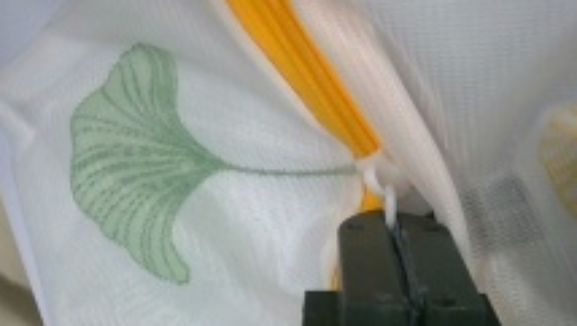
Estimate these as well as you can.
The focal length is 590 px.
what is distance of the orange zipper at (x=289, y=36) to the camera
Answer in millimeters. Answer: 98 mm
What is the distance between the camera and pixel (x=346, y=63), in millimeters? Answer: 94 mm
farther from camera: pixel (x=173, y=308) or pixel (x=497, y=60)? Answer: pixel (x=173, y=308)
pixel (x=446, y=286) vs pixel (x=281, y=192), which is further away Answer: pixel (x=281, y=192)
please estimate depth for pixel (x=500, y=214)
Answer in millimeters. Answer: 94 mm
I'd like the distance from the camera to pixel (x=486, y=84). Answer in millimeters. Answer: 87 mm
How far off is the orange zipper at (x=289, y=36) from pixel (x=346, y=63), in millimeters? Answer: 11 mm
